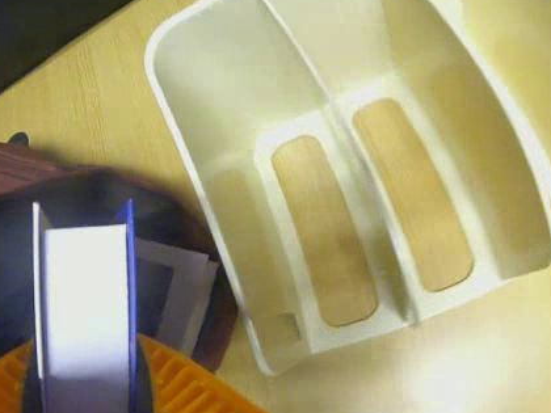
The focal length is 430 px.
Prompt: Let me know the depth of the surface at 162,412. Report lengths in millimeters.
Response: Its depth is about 101 millimeters.

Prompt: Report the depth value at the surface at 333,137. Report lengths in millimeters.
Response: Estimated at 376 millimeters.

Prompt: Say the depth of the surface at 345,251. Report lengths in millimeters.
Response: Its depth is about 351 millimeters.

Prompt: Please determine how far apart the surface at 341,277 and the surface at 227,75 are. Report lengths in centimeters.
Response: ~19.8 centimeters

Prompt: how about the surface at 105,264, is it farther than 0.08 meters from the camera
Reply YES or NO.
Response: YES.

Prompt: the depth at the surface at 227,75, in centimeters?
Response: Around 28.0 centimeters.

